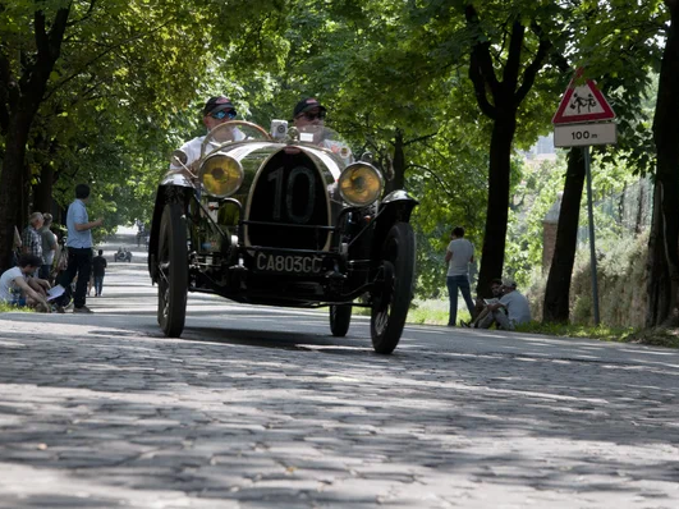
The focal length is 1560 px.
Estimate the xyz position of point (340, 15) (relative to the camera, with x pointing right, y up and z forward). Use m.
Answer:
(0.02, 4.13, 27.11)

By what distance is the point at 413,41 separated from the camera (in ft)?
89.7

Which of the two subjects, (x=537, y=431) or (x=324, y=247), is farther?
(x=324, y=247)

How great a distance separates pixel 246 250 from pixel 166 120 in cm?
2124

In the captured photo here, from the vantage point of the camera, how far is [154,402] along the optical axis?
7.24 meters

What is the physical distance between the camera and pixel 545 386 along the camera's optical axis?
10.1 metres

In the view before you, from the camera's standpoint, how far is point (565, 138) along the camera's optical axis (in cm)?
2118

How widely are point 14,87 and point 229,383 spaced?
63.8 feet

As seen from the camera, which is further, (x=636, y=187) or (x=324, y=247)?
(x=636, y=187)

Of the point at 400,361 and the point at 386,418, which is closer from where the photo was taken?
the point at 386,418

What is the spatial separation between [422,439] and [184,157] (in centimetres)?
711

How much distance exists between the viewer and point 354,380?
9.30 metres

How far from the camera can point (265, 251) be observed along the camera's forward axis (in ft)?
41.0

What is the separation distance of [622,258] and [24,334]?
19.4 m

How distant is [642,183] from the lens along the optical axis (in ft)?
102

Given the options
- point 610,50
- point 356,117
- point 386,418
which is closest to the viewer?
point 386,418

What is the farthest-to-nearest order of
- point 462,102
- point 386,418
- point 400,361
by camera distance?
point 462,102, point 400,361, point 386,418

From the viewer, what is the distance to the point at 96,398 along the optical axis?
7.27 metres

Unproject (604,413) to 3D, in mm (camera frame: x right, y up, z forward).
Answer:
(1426, -858, 8421)

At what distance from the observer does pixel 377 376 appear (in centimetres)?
979

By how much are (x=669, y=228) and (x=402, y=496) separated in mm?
15684

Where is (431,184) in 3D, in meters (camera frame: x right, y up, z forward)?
(2.75, 2.09, 46.80)

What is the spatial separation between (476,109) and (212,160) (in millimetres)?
19265
